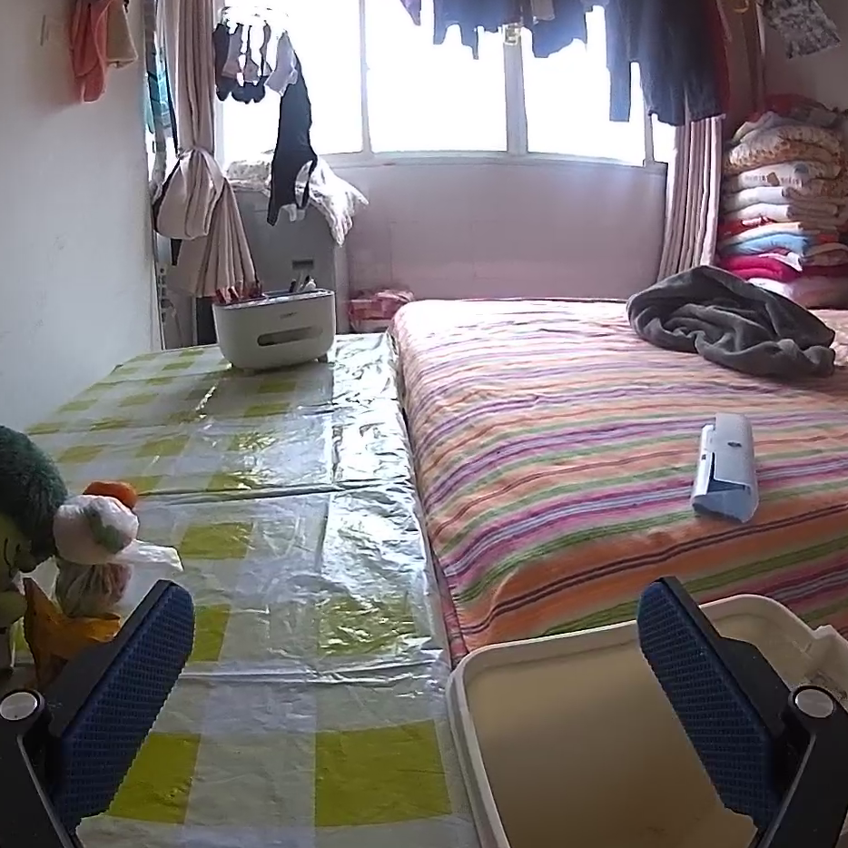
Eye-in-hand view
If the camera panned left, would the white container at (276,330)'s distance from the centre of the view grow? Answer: no
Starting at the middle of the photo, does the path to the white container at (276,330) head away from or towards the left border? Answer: towards
